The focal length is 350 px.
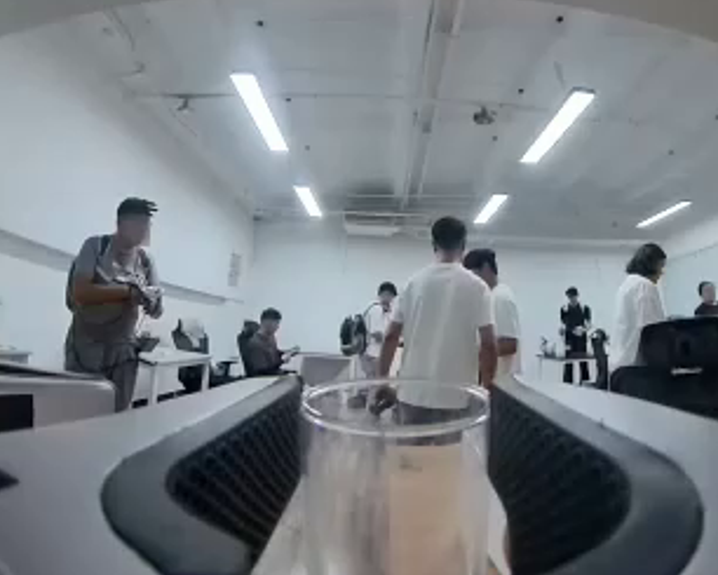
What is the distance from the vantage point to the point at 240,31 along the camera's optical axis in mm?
2433

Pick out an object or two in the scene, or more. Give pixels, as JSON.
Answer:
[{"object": "clear glass cup", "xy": [390, 550]}]

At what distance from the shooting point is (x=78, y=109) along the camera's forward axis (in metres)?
2.45

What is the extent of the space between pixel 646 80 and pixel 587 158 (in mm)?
1771

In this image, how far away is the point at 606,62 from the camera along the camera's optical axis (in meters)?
2.52

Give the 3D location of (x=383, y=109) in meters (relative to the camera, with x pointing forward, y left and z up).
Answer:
(3.473, -0.245, 1.903)

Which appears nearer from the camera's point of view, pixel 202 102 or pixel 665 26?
pixel 665 26

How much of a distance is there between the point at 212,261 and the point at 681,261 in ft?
26.06

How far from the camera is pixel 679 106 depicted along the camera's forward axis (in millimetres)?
2889

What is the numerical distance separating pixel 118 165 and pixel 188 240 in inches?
60.97

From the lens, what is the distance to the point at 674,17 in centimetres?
71.0

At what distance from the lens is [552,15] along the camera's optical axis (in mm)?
2128

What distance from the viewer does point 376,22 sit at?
2312 millimetres

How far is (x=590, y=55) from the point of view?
2.48m

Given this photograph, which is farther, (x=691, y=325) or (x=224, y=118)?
(x=224, y=118)

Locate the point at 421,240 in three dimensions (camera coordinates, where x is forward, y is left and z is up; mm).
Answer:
(6260, -1113, 823)

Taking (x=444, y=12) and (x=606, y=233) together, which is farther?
(x=606, y=233)

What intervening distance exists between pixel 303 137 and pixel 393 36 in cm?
197.0
